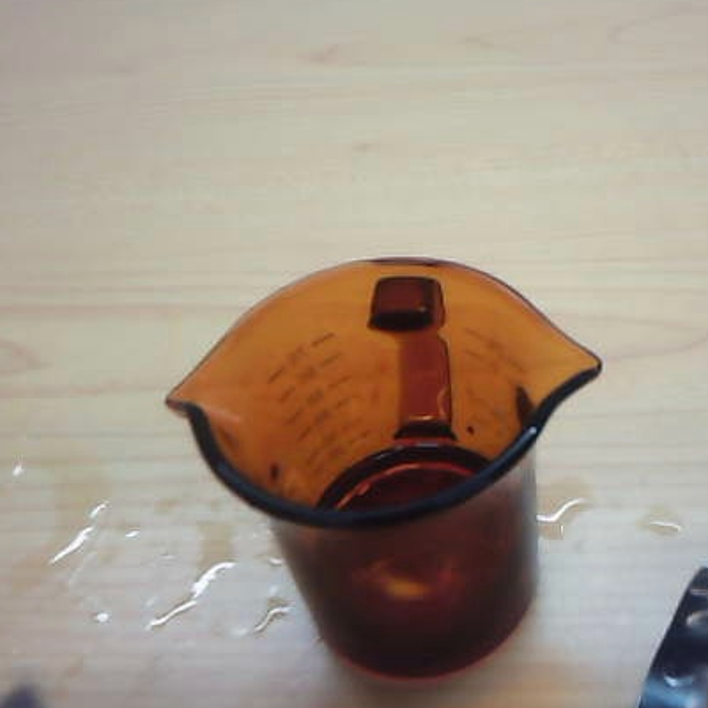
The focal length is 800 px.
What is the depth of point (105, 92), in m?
0.355
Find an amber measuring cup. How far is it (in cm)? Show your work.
Position in the image: (376, 402)
Opposite edges: (312, 274), (528, 600)
Size in the image = sqrt((528 - 312)^2 + (600 - 274)^2) = 391 px
True size: about 7.8 cm
Distance from the camera = focal length * true size / size in the image = 800 * 7.8 / 391 = 16.0 cm
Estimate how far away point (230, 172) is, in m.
0.298
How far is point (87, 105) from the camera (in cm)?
34.9
